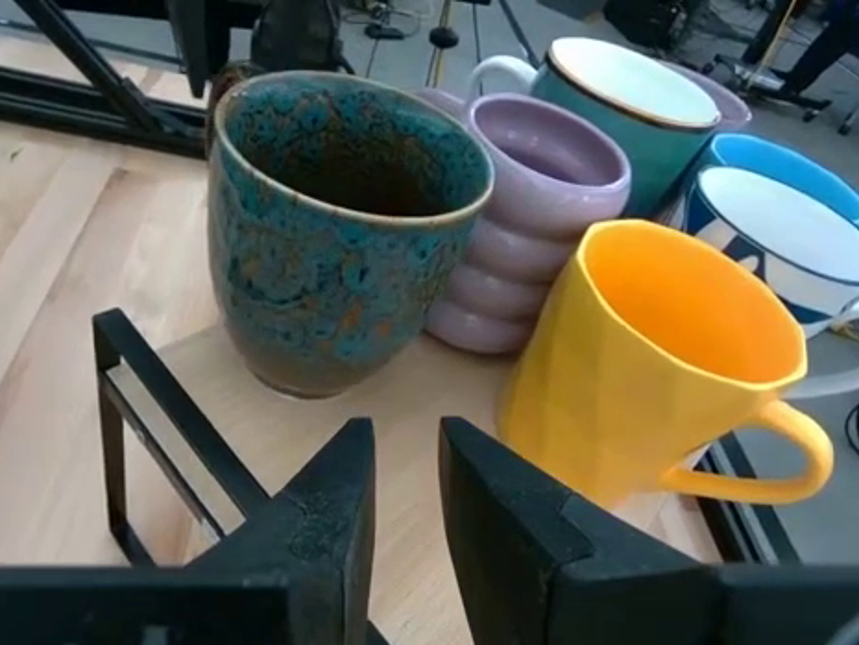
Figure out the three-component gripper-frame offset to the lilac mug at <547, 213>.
Move 0.067 m right, 0.017 m up and 0.149 m forward.
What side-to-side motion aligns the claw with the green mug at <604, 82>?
That's 0.113 m right.
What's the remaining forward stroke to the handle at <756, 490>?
I'd say 0.095 m.
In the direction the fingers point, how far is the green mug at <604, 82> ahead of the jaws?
The green mug at <604, 82>: 0.225 m.
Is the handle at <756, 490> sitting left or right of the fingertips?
I'm going with right.
